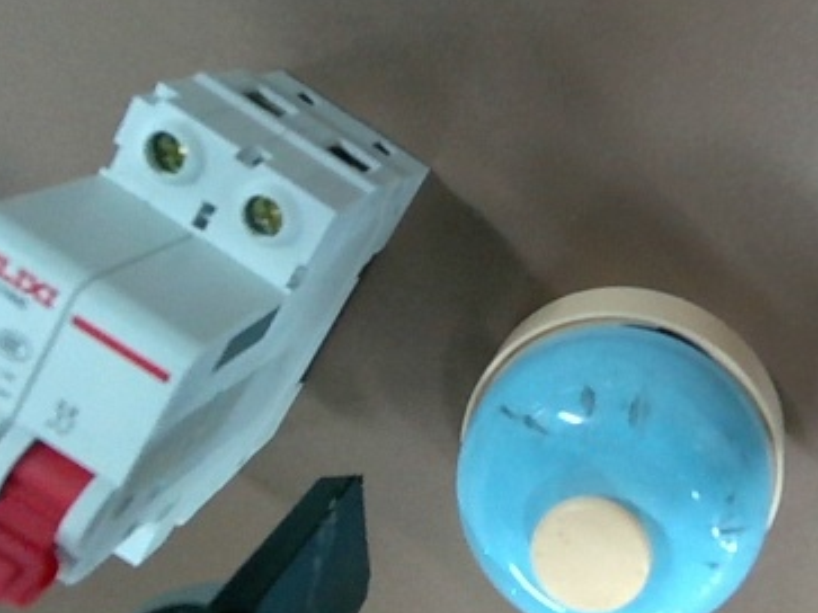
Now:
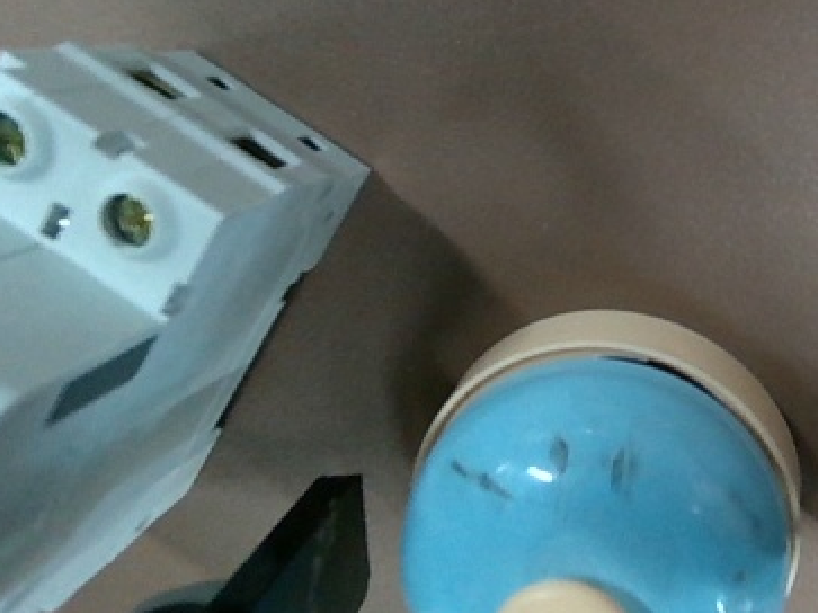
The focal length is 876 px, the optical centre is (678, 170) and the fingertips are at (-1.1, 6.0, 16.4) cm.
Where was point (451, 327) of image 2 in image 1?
[494, 299]
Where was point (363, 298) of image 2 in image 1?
[421, 275]
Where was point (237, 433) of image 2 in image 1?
[315, 388]
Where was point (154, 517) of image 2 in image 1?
[248, 457]
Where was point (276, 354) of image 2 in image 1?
[349, 322]
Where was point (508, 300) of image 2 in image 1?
[542, 277]
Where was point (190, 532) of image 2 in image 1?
[272, 471]
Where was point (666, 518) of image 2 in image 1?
[672, 452]
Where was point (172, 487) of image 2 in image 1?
[264, 433]
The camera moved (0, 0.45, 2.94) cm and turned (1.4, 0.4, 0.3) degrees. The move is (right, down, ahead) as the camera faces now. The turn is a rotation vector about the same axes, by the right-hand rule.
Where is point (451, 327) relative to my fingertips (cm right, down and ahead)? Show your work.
In image 1: (494, 299)
Lens distortion: small
With the camera's turn undone = (494, 299) rotated by (-1.4, -0.4, -0.3) degrees = (488, 322)
Shift in x = 488 - 451 = 37 px
Pixels from centre = 488 - 678 = -190 px
Depth = (focal length × move right - pixels from centre × move ahead) / shift = (876 × 0 - (-190) × 2.94) / 37 = (0 - (-558.6)) / 37 = 558.6 / 37 = 15.1 cm
Right of the camera = (x - centre x) × depth / focal length = (451 - 678) × 15.1 / 876 = -3.9 cm
Down from the camera = (y - centre y) × depth / focal length = (327 - 170) × 15.1 / 876 = 2.7 cm
From the fingertips = (right, down, depth) - fingertips = (-3.9, 2.7, 15.1) - (-1.1, 6.0, 16.4) = (-2.8, -3.3, -1.3) cm
Would the fingertips close on that exact spot? no
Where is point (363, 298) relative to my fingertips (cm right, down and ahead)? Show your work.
In image 1: (421, 275)
Lens distortion: small
With the camera's turn undone = (421, 275) rotated by (-1.4, -0.4, -0.3) degrees = (414, 298)
Shift in x = 414 - 363 = 51 px
Pixels from centre = 414 - 678 = -264 px
Depth = (focal length × move right - pixels from centre × move ahead) / shift = (876 × 0 - (-264) × 2.94) / 51 = (0 - (-776.16)) / 51 = 776.16 / 51 = 15.2 cm
Right of the camera = (x - centre x) × depth / focal length = (363 - 678) × 15.2 / 876 = -5.5 cm
Down from the camera = (y - centre y) × depth / focal length = (298 - 170) × 15.2 / 876 = 2.2 cm
From the fingertips = (right, down, depth) - fingertips = (-5.5, 2.2, 15.2) - (-1.1, 6.0, 16.4) = (-4.4, -3.8, -1.2) cm
Would the fingertips close on that exact spot? no
